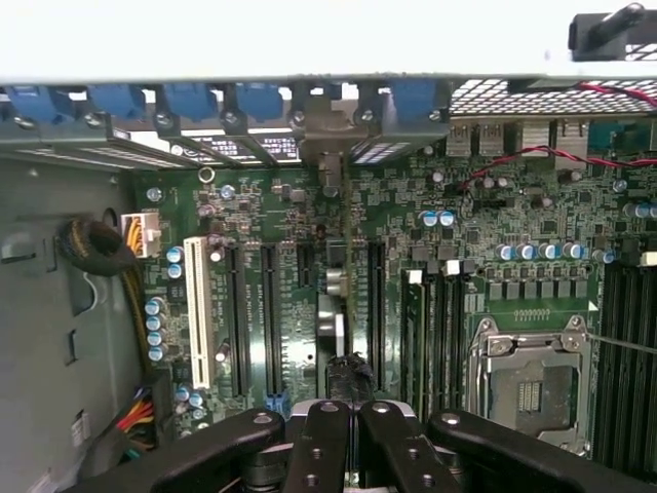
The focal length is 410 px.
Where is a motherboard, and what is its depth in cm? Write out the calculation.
Position in the image: (477, 287)
Opposite edges: (145, 269), (650, 306)
Apparent span = sqrt((650 - 145)^2 + (306 - 269)^2) = 506 px
Actual span ≈ 30.3 cm
Distance = focal length * actual span / apparent span = 410 * 30.3 / 506 = 24.6 cm
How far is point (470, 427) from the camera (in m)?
0.091
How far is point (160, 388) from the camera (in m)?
0.225
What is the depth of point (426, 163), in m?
0.230
